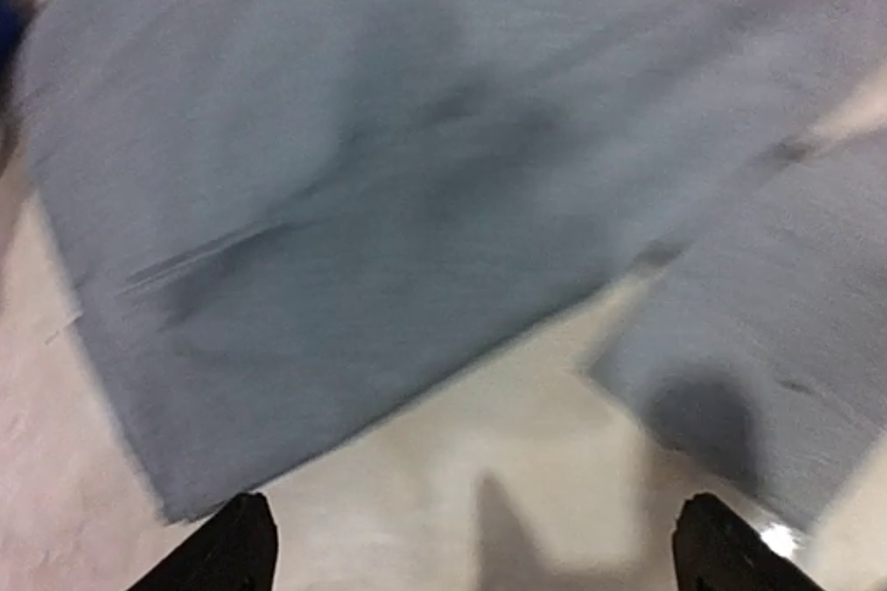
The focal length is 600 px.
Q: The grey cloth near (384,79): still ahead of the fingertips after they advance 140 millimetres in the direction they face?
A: yep
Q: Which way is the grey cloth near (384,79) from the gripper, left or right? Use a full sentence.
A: Relative to the end effector, the grey cloth near (384,79) falls on the left.
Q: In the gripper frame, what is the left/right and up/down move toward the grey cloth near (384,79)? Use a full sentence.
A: The gripper should go 37 millimetres to the left and 41 millimetres up.
